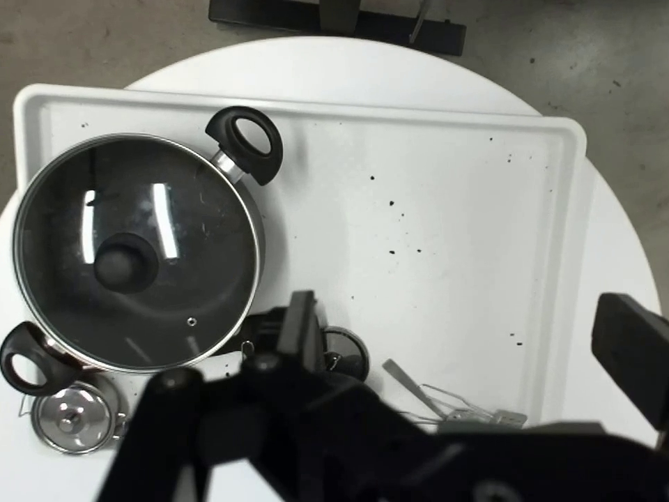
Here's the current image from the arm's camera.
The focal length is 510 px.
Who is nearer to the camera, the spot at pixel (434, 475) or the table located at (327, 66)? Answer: I'd say the spot at pixel (434, 475).
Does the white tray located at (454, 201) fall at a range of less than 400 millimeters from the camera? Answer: No
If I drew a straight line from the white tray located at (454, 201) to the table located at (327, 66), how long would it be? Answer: My estimate is 214 millimeters.
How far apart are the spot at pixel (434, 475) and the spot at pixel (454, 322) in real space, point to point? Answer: roughly 556 millimeters
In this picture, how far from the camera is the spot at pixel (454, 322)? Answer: I'd say 613 millimeters.
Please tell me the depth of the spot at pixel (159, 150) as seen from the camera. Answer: Somewhere near 542 millimeters.
